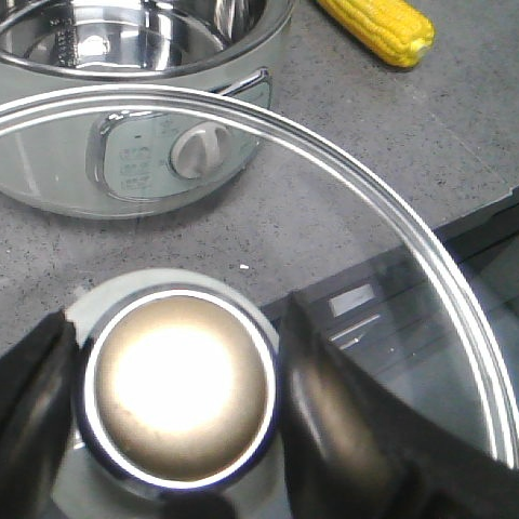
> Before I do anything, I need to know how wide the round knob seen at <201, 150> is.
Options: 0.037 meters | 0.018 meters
0.037 meters
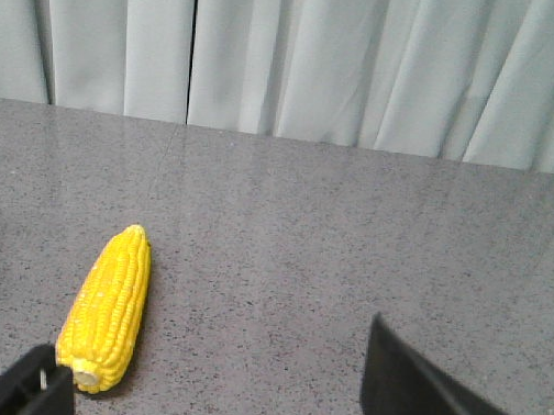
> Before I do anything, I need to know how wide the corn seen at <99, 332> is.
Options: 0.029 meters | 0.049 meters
0.049 meters
